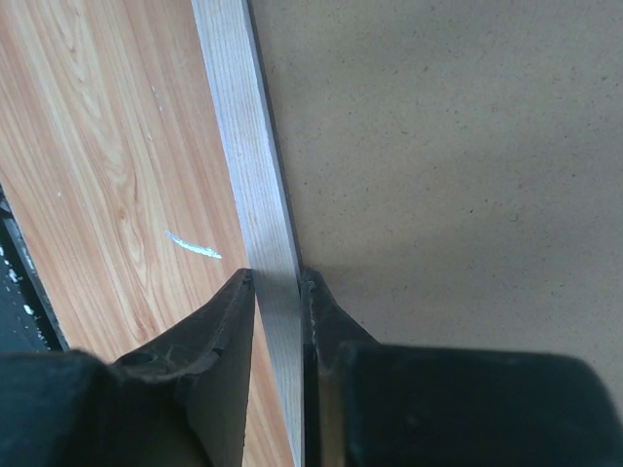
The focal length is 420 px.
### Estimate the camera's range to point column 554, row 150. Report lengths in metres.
0.158 metres

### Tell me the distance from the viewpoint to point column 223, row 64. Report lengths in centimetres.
12.9 centimetres

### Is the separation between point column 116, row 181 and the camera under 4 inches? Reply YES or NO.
NO

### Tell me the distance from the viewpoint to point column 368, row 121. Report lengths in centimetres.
15.9 centimetres

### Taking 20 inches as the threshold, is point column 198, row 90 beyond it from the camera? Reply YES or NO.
NO

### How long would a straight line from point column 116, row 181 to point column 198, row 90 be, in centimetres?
6.9 centimetres

